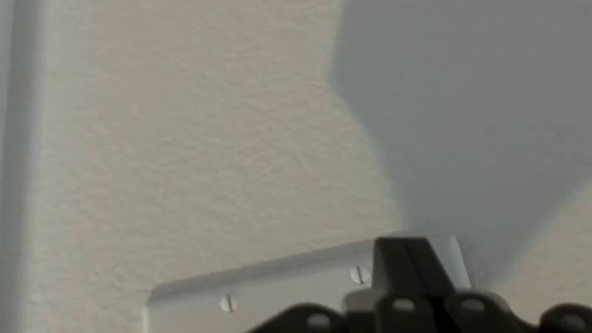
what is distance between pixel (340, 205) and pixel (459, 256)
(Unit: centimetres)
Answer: Approximately 4.5 cm
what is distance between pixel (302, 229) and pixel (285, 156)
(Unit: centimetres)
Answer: Approximately 3.1 cm
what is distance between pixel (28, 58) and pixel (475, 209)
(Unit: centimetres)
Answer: Approximately 21.4 cm
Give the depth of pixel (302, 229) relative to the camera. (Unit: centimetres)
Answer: Approximately 21.9 cm
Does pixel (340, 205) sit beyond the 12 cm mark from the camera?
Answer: Yes
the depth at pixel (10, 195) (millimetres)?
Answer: Approximately 256 mm
